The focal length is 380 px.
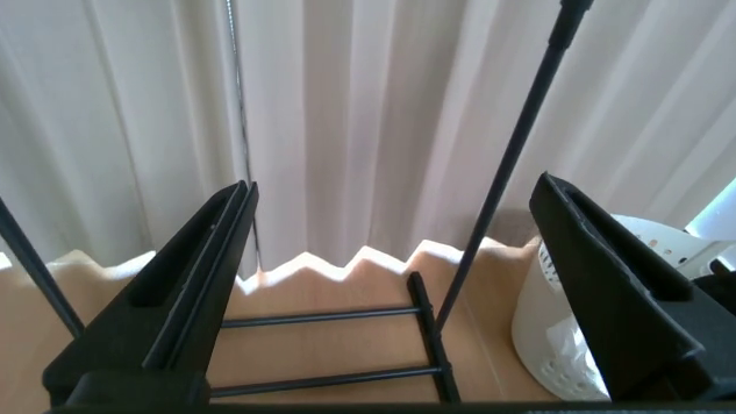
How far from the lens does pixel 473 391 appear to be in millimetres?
898

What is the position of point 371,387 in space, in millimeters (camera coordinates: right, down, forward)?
(8, 414, 879)

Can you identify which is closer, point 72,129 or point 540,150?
point 72,129

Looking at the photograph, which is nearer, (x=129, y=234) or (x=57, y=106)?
(x=57, y=106)

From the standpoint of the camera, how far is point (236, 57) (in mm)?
674

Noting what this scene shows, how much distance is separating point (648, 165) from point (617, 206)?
0.525 feet

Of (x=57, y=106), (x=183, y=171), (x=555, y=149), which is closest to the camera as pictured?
(x=57, y=106)

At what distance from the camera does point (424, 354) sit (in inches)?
37.60

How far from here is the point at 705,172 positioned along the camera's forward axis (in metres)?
1.123

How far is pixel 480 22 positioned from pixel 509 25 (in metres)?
0.064

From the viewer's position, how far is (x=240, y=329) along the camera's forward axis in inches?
37.54

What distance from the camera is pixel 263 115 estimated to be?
765 mm

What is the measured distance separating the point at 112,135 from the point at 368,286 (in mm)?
718

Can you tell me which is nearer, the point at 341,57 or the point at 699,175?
the point at 341,57

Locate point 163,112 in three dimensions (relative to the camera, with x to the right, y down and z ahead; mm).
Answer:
(-398, -185, 740)

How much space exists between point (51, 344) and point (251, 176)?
2.025ft

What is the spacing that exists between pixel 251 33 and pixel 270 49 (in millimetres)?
44

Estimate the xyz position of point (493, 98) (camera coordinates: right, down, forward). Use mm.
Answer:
(289, -252, 884)

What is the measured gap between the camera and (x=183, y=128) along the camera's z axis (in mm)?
779

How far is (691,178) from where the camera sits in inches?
44.61

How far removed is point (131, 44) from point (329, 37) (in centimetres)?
34.0

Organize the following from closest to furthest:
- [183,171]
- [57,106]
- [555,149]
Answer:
[57,106] → [183,171] → [555,149]

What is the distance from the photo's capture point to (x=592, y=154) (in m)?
1.022
